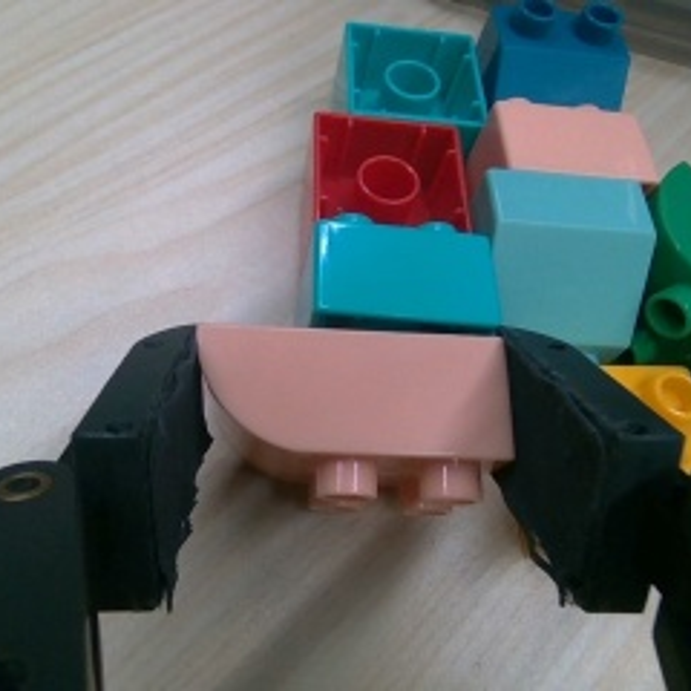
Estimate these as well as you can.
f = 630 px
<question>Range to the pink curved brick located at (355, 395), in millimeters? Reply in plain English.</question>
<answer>The pink curved brick located at (355, 395) appears at a camera distance of 85 mm.</answer>
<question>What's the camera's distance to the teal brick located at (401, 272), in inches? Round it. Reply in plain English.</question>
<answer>In this image, the depth of the teal brick located at (401, 272) is roughly 4 in.</answer>
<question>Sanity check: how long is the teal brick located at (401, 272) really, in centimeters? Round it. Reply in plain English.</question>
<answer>The true length of the teal brick located at (401, 272), not its pixel size, is 3 cm.</answer>
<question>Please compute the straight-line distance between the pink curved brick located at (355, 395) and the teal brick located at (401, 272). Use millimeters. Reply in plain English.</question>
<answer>The segment joining the pink curved brick located at (355, 395) and the teal brick located at (401, 272) has a length of 22 mm.</answer>
